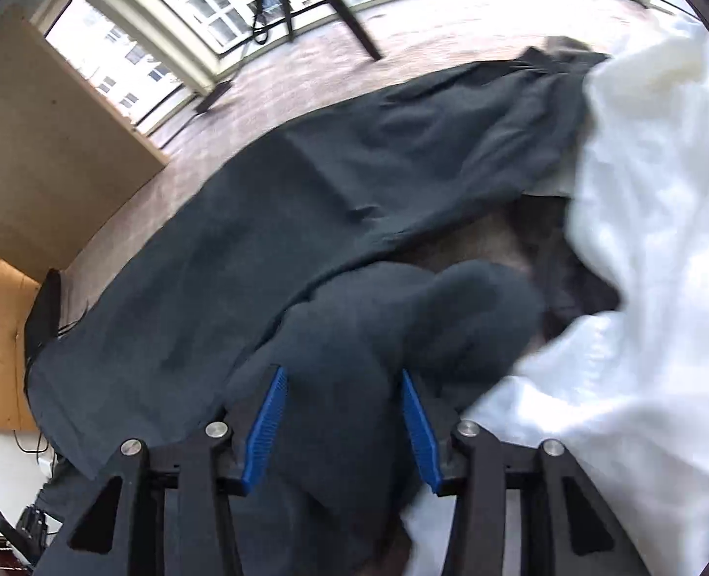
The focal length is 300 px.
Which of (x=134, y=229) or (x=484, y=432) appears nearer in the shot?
(x=484, y=432)

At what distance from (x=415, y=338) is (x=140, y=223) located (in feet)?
1.022

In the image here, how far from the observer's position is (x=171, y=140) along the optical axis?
0.946 feet

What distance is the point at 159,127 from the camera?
0.327 metres

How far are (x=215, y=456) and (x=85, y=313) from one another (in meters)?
0.393

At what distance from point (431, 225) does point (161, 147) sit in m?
0.354

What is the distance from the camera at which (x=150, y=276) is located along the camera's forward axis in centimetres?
21.3

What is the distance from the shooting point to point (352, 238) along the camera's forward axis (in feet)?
0.521

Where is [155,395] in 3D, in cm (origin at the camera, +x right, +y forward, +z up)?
(-15.4, 18.6, -8.3)

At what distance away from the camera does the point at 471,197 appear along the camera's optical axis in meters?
0.136

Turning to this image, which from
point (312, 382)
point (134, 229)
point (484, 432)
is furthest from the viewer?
point (134, 229)

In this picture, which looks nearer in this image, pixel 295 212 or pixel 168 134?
pixel 295 212

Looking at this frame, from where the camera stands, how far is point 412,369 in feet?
0.344

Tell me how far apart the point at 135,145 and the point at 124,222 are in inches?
3.89

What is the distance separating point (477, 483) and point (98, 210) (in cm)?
50.8

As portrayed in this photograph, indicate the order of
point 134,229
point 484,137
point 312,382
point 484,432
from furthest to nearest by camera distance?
point 134,229, point 484,137, point 312,382, point 484,432

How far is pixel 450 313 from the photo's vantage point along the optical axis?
0.103 metres

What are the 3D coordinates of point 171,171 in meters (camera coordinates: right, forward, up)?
(-0.195, 0.261, 0.127)

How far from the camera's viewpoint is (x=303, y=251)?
0.167 m

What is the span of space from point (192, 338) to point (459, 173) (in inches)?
7.83

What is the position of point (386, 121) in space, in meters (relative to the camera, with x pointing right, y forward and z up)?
(0.021, 0.173, 0.107)

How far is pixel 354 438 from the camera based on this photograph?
103 millimetres

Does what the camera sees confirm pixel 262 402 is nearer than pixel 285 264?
Yes
